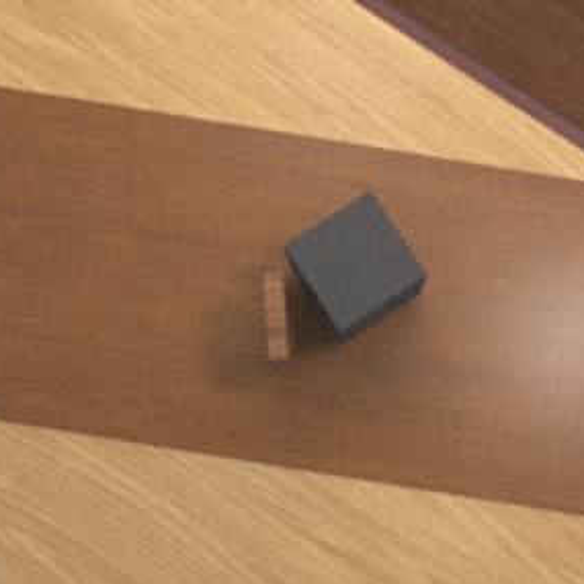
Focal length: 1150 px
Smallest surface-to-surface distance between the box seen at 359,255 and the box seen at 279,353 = 12 mm
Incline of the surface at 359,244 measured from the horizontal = 0°
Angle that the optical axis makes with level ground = 81°
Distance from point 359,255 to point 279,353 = 99 mm
